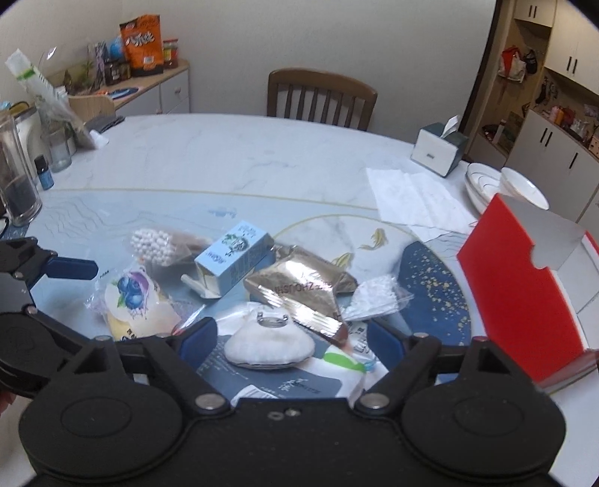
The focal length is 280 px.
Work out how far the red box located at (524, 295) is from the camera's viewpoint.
That's 20.3 cm.

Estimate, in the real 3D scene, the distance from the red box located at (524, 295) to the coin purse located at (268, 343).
About 24.7 cm, straight-line.

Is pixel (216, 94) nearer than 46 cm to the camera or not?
No.

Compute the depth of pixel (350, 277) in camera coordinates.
Depth: 25.6 cm.

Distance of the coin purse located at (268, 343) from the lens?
Roughly 15.7 cm.

